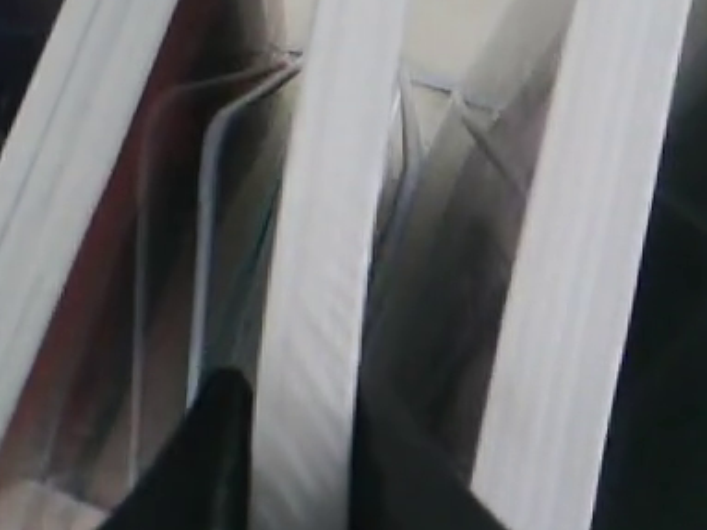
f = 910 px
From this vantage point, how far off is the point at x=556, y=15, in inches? 6.0 inches
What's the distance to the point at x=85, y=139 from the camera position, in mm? 133 millimeters
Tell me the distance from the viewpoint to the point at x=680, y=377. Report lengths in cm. 15.4 centimeters
